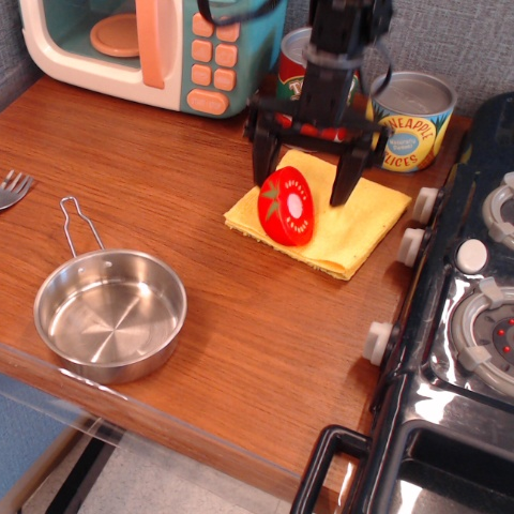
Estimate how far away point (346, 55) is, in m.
0.414
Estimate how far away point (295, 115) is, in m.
0.453
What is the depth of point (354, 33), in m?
0.406
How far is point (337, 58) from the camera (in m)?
0.418
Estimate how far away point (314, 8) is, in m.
0.421
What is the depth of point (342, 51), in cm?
41.4
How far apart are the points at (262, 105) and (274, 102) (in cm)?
1.0
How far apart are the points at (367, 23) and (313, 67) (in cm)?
4.4
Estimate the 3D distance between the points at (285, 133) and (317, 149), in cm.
2.6
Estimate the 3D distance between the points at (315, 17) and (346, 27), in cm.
2.2
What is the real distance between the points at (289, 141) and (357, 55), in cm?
7.6
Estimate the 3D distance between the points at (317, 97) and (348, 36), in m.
0.046
